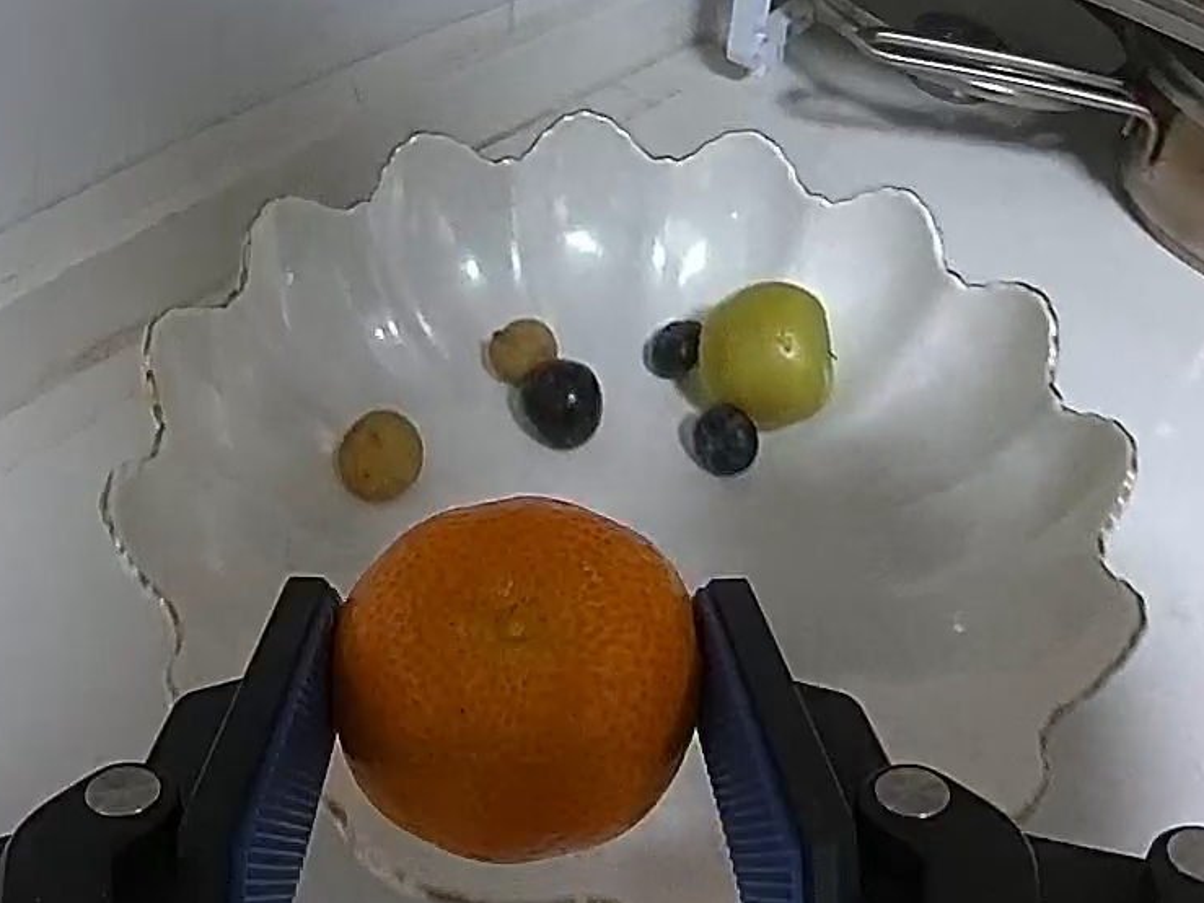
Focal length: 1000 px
Q: I'd like to know the width of the green fruit seen at (766,354). No need to be exact. Tell me briefly.
A: Somewhere near 44 mm.
Q: Which is the more faraway one, the white scalloped bowl seen at (919,538) or the mandarin orange seen at (512,649)? Answer in a sentence.
A: The white scalloped bowl sits farther back.
Q: Can you tell how far the green fruit seen at (766,354) is from the camera? No need to be exact. Answer in a sentence.
A: I'd say 311 mm.
Q: I want to know how far the white scalloped bowl seen at (919,538) is from the mandarin orange seen at (512,649). No need to be exact. Answer in a sentence.
A: They're about 235 mm apart.
